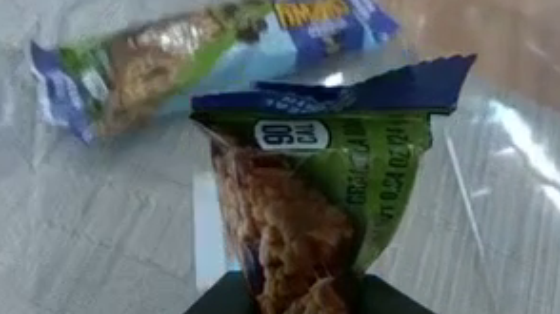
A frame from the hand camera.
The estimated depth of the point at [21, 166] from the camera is 8 inches.
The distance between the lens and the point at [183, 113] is 9 inches.
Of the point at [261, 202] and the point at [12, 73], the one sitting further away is the point at [12, 73].
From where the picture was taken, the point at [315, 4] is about 9 inches away.
